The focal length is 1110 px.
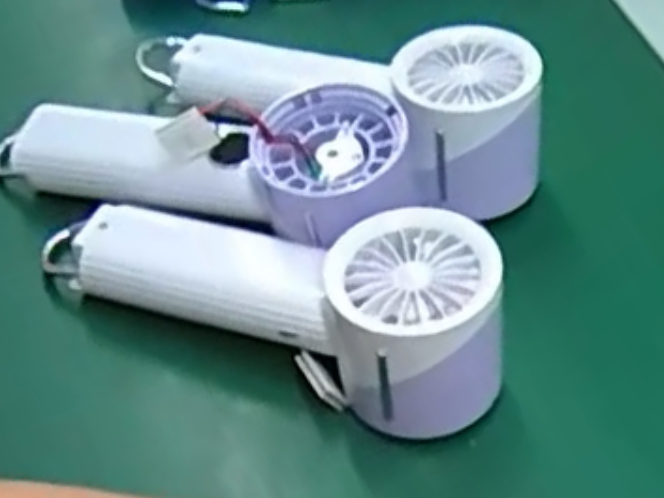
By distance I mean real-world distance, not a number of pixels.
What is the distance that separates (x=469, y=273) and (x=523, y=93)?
0.096m

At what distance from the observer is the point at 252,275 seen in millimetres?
430

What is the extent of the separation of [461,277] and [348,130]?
0.298ft

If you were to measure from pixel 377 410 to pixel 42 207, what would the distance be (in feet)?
0.651

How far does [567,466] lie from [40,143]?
0.868 ft

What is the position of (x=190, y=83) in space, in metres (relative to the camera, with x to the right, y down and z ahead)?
(-0.067, -0.079, 0.535)

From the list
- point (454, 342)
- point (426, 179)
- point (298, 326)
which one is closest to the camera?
point (454, 342)

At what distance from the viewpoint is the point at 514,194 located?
480 mm

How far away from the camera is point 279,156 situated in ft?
1.475

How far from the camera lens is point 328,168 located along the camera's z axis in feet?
1.463

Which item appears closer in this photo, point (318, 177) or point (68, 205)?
point (318, 177)

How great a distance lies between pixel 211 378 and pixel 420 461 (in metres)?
0.088

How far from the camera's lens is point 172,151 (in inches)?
18.16

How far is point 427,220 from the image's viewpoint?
1.355 feet

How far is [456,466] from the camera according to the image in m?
0.433

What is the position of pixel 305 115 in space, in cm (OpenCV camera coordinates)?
(-1.1, -5.5, 45.6)

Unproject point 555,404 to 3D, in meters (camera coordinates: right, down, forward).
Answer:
(0.091, 0.064, 0.449)

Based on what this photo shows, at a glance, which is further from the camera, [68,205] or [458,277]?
[68,205]

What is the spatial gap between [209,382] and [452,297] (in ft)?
0.359

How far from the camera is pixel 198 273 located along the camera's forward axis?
1.445ft

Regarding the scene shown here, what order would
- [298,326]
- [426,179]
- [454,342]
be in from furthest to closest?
[426,179] → [298,326] → [454,342]

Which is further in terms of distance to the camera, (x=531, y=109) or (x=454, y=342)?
(x=531, y=109)

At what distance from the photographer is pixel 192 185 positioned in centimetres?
46.3
